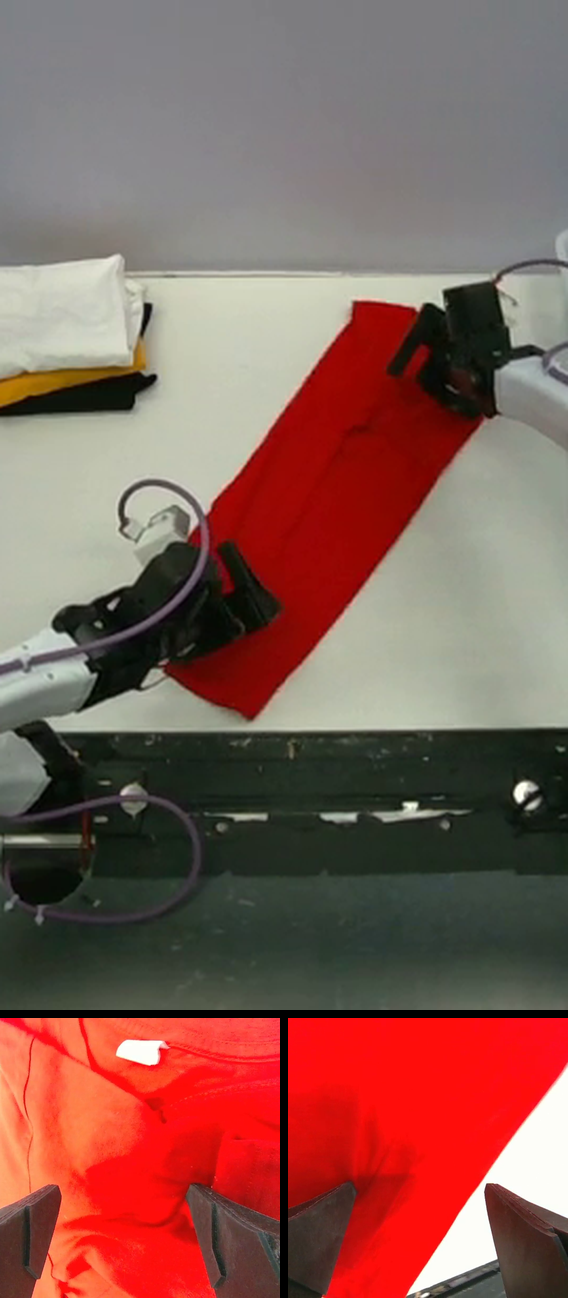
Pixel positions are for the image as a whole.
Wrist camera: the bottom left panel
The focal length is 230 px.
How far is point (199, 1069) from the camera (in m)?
0.12
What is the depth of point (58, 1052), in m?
0.16
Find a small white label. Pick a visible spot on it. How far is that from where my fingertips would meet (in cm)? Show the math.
Where the fingertips would meet: pixel (124, 1189), depth: about 14.9 cm
Small white label: pixel (143, 1050), depth: about 13.1 cm
Ahead = object depth - fingertip depth = 13.1 - 14.9 = -1.8 cm
Right of the fingertips: about 1.2 cm
Down from the fingertips: about -8.2 cm
Distance = sqrt(ahead^2 + right^2 + down^2) = sqrt((-1.8)^2 + 1.2^2 + (-8.2)^2) = 8.5 cm
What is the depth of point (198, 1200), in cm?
12.7
